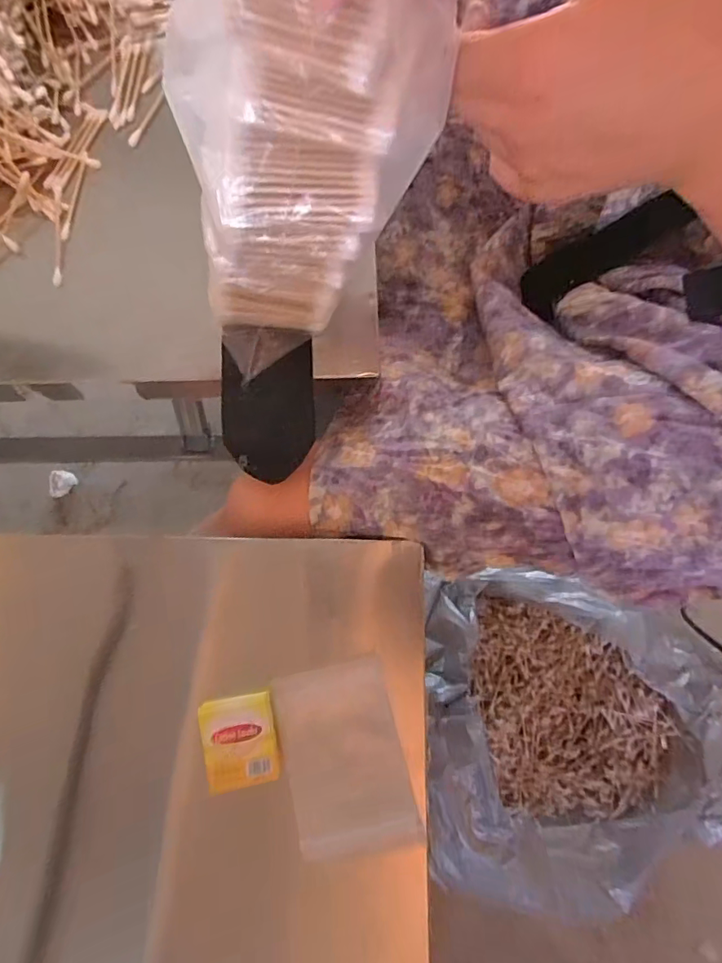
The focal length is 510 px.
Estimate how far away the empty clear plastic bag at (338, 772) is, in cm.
30.1
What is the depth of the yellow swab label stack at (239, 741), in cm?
29.3
